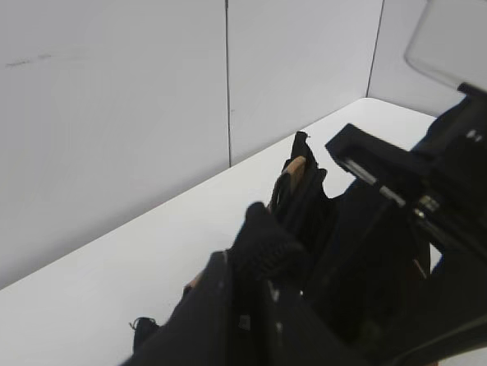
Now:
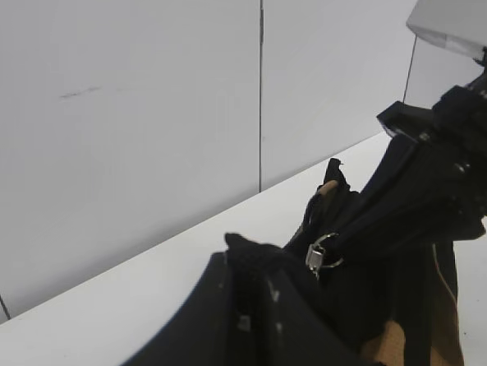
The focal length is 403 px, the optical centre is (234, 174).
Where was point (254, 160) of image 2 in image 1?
[223, 134]
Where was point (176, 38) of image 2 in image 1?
[136, 1]
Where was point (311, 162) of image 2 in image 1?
[279, 136]
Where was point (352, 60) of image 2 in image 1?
[320, 30]
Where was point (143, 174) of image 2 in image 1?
[105, 150]
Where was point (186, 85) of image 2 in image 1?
[148, 53]
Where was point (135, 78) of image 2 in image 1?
[92, 45]
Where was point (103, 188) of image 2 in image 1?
[62, 166]
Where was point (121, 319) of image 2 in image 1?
[87, 303]
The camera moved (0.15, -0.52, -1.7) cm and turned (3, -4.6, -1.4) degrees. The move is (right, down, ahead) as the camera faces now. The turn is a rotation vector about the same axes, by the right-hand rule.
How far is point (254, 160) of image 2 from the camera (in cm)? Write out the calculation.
In image 1: (223, 134)
Lens distortion: small
Without the rotation = (223, 134) rotated by (-3, 4.6, 1.4) degrees = (256, 155)
Shift in y = 155 - 160 = -5 px, too small to triangulate
Depth ≈ 57.9 cm
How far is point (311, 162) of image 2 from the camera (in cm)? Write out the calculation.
In image 1: (279, 136)
Lens distortion: small
Without the rotation = (279, 136) rotated by (-3, 4.6, 1.4) degrees = (313, 158)
Shift in y = 158 - 162 = -4 px, too small to triangulate
Depth ≈ 67.3 cm
